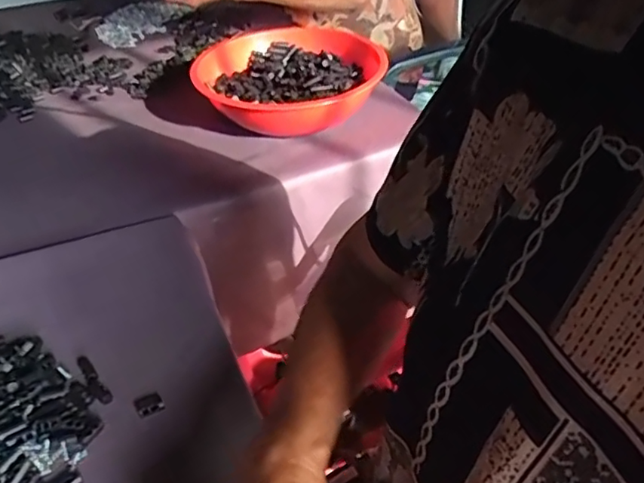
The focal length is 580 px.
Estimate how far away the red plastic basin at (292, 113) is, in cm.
76.6
